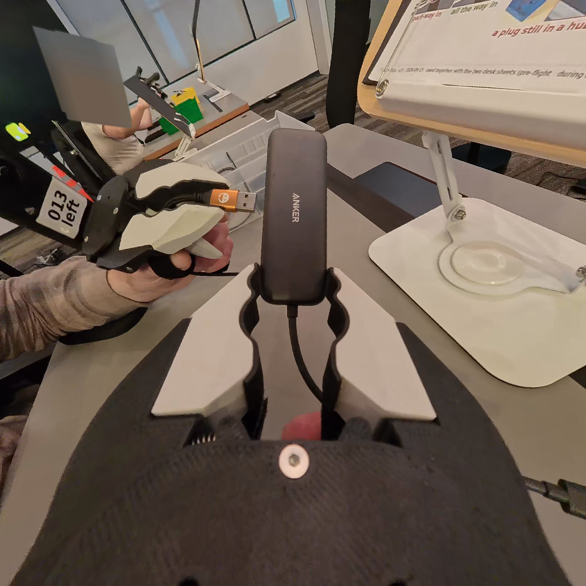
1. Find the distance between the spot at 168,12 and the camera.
340.3 cm
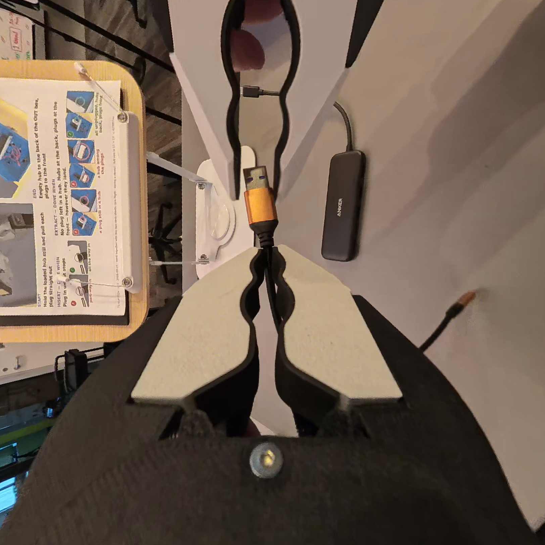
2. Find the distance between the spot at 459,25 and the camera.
23.6 cm
